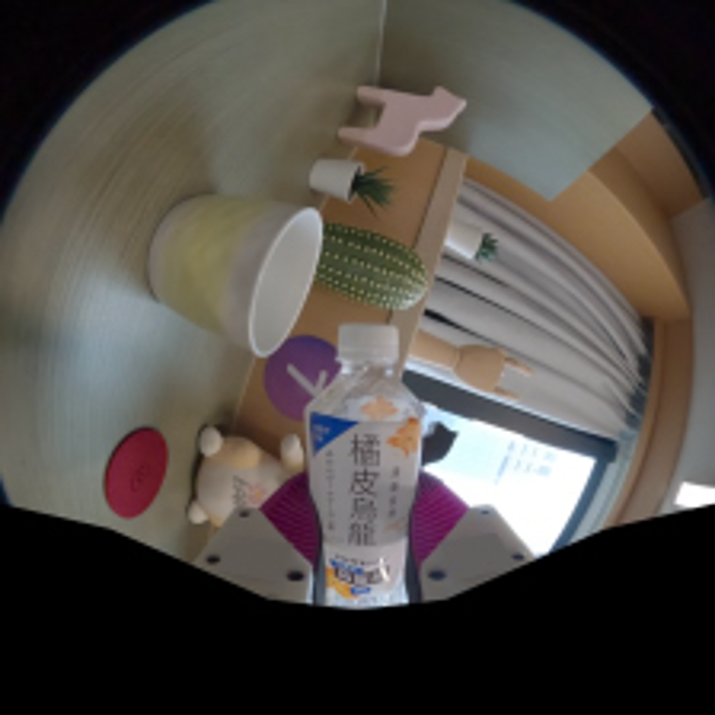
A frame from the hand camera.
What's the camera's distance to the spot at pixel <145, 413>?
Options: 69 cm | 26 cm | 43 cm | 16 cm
16 cm

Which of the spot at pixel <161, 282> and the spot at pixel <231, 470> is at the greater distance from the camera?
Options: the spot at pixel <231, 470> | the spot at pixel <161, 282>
the spot at pixel <231, 470>

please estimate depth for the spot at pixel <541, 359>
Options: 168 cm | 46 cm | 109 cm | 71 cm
71 cm

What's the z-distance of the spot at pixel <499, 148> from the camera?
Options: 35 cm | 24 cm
35 cm

